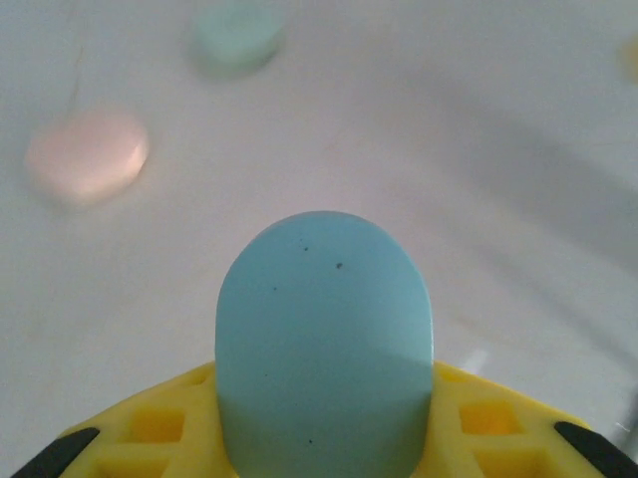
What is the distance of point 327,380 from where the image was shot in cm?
6.6

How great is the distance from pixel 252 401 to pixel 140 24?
28.7 cm

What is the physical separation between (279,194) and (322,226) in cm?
18.0

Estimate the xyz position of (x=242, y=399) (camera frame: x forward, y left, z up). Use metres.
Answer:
(0.069, 0.014, -0.029)

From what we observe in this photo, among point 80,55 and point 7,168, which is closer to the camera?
point 7,168

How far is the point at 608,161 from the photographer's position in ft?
1.02

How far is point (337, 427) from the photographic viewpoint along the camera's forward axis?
0.07m

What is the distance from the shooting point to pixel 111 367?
0.662 ft

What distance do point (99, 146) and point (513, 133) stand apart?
0.936ft

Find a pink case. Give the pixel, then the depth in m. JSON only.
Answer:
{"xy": [88, 154], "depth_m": 0.207}

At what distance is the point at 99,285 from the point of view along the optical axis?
0.697ft

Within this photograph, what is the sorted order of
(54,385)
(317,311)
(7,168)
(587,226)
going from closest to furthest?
(317,311), (54,385), (7,168), (587,226)

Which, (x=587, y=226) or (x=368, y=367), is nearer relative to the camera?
(x=368, y=367)

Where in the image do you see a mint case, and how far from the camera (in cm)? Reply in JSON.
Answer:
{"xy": [236, 35], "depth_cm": 25.4}

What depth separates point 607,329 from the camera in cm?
26.5

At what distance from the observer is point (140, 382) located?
202mm

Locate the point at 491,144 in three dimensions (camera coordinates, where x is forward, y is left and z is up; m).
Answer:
(0.293, -0.129, 0.069)

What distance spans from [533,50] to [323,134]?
213 millimetres

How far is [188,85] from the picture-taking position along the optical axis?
0.26 metres

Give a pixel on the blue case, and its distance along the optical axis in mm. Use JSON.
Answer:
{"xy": [324, 329], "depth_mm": 66}
